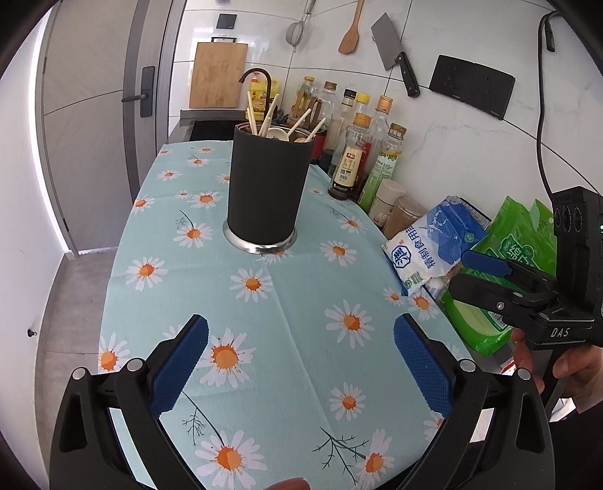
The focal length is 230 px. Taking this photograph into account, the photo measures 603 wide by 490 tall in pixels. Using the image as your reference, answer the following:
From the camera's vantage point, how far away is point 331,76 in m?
0.63

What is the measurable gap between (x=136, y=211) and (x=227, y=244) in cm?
20.1

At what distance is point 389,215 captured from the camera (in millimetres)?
432

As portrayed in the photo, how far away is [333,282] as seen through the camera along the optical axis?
32.3 cm

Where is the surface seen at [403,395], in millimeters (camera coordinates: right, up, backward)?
(114, -162, -210)

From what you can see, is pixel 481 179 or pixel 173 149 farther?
pixel 173 149

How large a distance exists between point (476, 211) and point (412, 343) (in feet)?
1.03

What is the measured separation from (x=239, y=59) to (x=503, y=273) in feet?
4.12

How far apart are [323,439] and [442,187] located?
432 mm

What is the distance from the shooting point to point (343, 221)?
44.6 centimetres

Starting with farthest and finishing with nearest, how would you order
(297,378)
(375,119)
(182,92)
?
(182,92) → (375,119) → (297,378)

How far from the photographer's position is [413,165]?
0.42 metres

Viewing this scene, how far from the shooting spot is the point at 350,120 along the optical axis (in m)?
0.52

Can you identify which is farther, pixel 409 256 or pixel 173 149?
pixel 173 149

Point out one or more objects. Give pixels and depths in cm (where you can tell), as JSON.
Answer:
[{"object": "green sugar bag", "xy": [525, 229]}, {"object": "blue-white salt bag", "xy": [433, 245], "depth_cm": 33.6}, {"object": "cleaver", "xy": [396, 57]}, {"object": "daisy tablecloth", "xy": [286, 309], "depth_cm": 27.2}, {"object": "dark tap", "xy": [269, 86], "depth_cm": 86.1}, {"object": "black cylindrical utensil holder", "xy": [266, 192], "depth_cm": 28.0}]

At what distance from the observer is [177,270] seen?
275 mm

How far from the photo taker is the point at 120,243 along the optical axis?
27.9 centimetres

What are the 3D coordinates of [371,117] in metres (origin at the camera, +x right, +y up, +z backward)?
(0.150, 0.295, -0.434)
